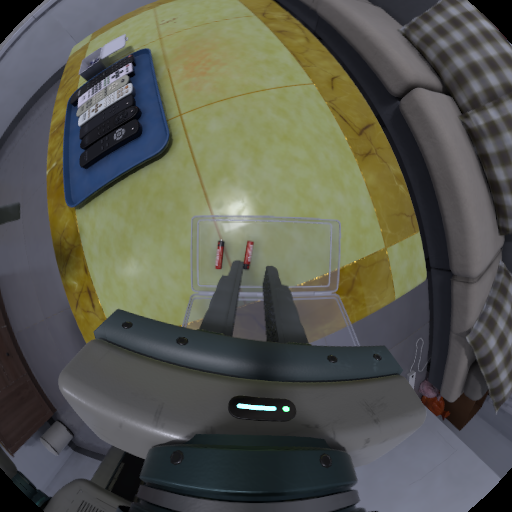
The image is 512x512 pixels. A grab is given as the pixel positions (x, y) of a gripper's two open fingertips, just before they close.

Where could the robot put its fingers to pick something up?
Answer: [[210, 253], [231, 254]]

